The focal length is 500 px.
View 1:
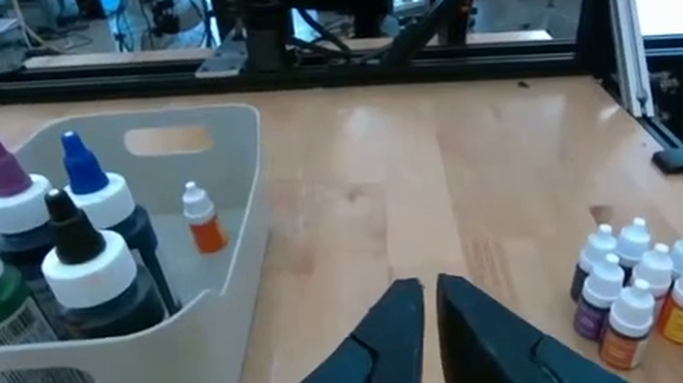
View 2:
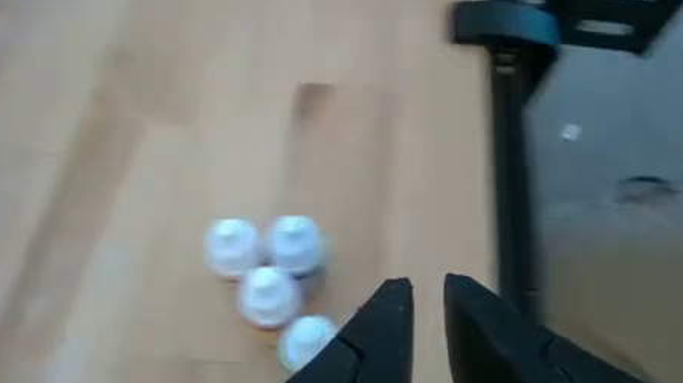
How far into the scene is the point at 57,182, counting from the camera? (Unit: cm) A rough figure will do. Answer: 21 centimeters
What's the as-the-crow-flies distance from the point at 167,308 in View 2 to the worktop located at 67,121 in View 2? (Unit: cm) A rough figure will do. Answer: 10 centimeters
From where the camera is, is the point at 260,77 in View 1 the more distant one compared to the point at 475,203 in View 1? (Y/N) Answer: Y
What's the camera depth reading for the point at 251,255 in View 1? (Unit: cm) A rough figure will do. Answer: 27 centimeters
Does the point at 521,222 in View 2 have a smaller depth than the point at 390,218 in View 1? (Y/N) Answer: Y
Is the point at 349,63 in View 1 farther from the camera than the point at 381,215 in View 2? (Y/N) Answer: Y
